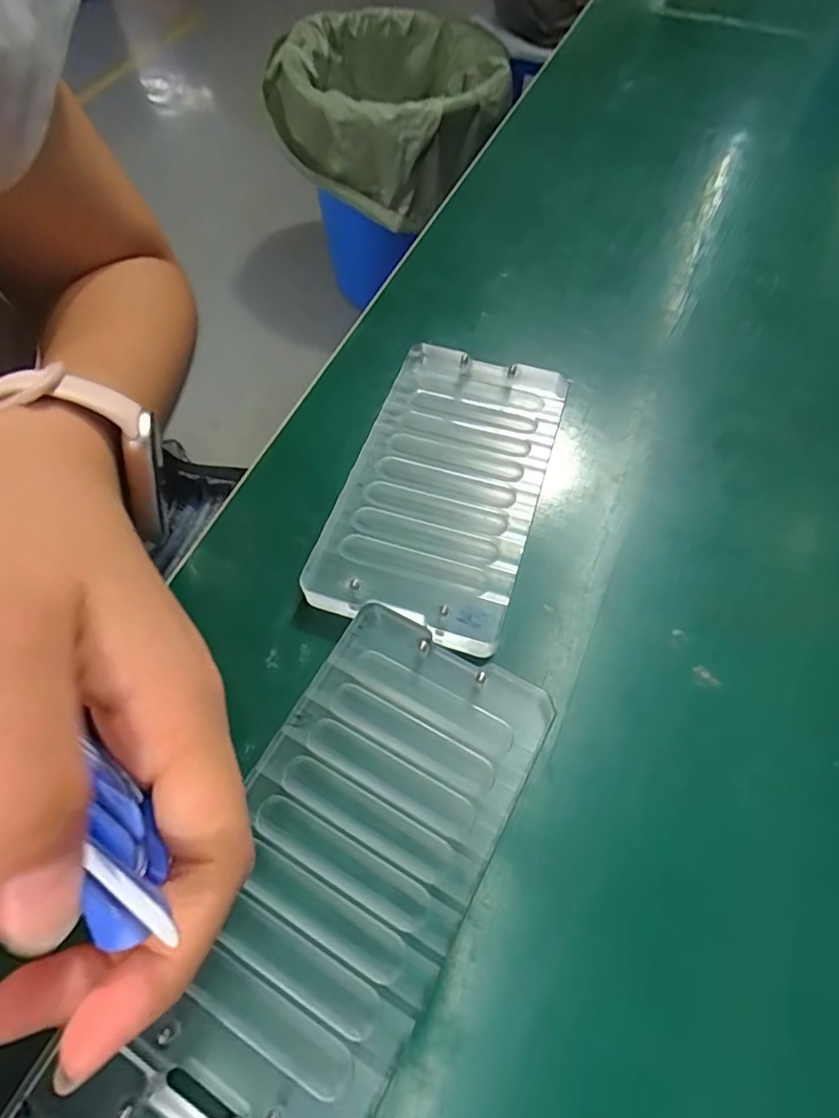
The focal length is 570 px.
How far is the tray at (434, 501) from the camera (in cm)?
21.4
